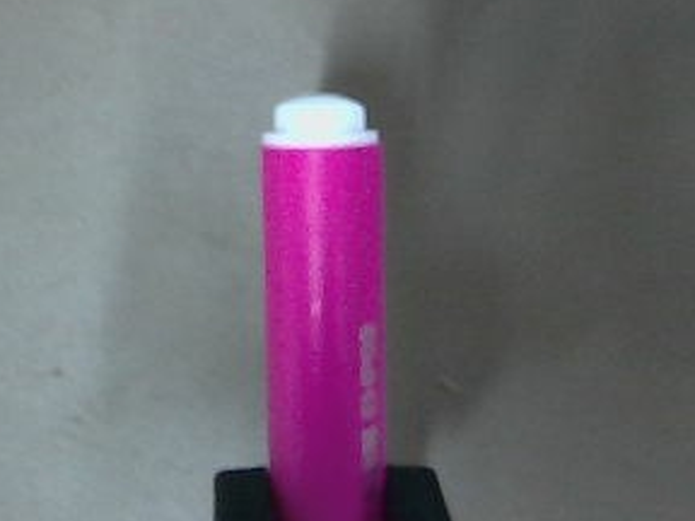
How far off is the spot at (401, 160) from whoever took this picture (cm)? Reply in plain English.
The camera depth at the spot at (401, 160) is 19.1 centimetres.
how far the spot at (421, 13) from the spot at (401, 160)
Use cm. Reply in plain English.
The spot at (421, 13) and the spot at (401, 160) are 2.5 centimetres apart.
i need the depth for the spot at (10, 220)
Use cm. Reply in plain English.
The spot at (10, 220) appears at a camera distance of 19.2 centimetres.
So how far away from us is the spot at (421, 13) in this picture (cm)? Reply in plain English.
Judging by eye, the spot at (421, 13) is 18.7 centimetres from the camera.
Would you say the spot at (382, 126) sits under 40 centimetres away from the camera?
Yes.
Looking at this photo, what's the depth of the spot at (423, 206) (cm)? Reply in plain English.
The estimated depth of the spot at (423, 206) from the camera is 19.2 centimetres.
